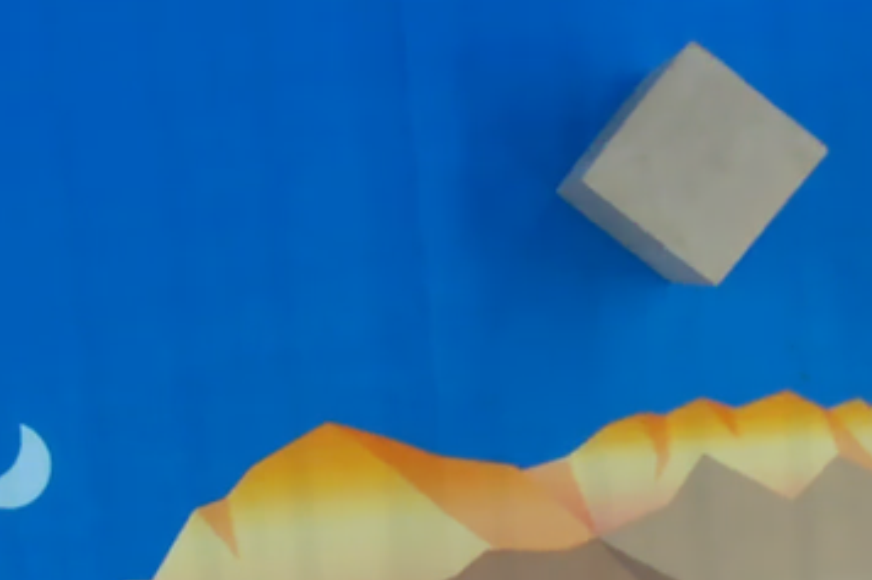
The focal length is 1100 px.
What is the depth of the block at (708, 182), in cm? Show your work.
Actual span ≈ 6.2 cm
Opposite edges: (620, 112), (764, 226)
Span in the image = √((764 - 620)² + (226 - 112)²) = 184 px
Depth = focal length · actual span / span in the image = 1100 · 6.2 / 184 = 37.1 cm
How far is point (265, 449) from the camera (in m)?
0.449
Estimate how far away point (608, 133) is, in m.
0.400
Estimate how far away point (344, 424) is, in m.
0.447
